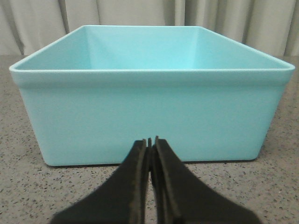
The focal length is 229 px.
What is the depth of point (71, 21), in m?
0.620
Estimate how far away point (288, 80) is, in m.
0.197
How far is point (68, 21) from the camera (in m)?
0.620
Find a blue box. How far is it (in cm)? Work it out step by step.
Position in the image: (149, 116)
Edges: (22, 97), (284, 89)
Span in the image = √((284 − 22)² + (97 − 89)²) = 262 px
Physical span ≈ 22.2 cm
Distance = focal length × physical span ÷ span in the image = 229 × 22.2 ÷ 262 = 19.4 cm
